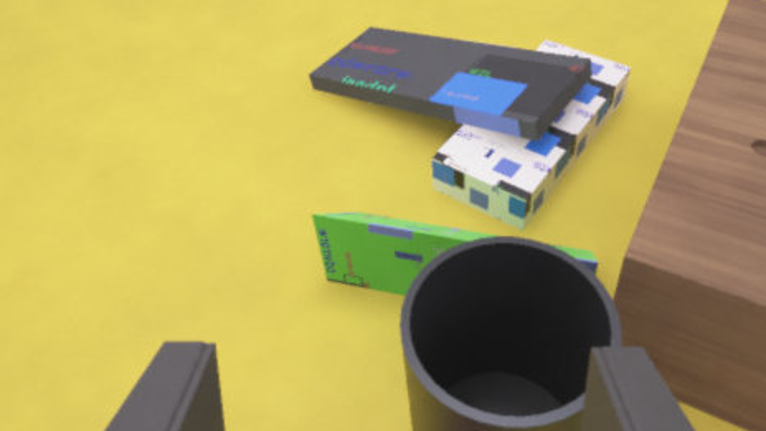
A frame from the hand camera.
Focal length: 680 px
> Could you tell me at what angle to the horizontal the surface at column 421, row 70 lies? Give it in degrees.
11°
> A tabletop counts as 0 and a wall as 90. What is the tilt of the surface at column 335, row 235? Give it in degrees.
90°
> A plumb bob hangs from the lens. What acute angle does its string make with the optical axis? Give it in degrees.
42°
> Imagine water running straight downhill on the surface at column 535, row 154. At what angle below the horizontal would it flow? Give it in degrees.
0°
